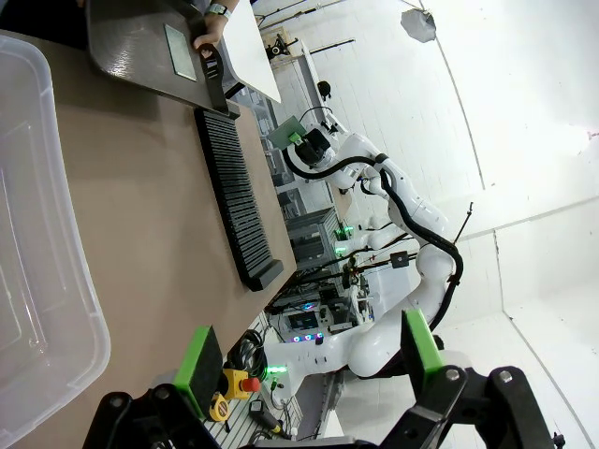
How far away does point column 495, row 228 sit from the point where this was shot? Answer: 3.907 meters.
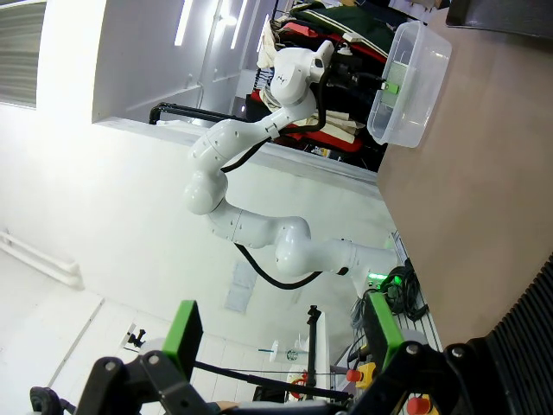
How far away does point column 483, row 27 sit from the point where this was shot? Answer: 0.374 meters.
